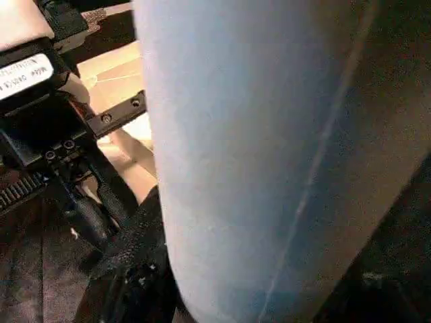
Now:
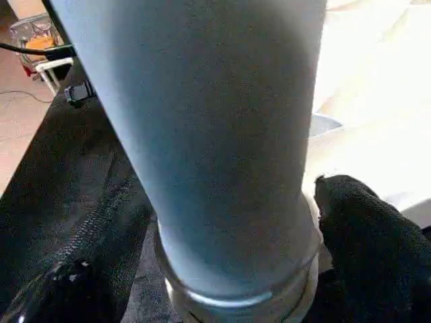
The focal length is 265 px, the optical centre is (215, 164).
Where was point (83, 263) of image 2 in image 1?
on the gripper
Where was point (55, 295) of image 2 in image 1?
on the gripper
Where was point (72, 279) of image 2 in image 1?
on the gripper
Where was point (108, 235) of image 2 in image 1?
on the gripper
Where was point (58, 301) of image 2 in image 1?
on the gripper
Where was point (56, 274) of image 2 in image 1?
on the gripper
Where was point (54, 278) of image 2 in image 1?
on the gripper
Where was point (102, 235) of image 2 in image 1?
on the gripper
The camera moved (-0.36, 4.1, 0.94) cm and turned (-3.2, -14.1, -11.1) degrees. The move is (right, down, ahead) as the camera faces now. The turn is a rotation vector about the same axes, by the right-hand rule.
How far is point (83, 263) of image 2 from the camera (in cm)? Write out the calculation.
Match in image 1: it moves with the camera, so can't triangulate
Estimated depth ≈ 6.2 cm
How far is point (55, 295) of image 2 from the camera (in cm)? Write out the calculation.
Match in image 1: it moves with the camera, so can't triangulate
Estimated depth ≈ 5.6 cm
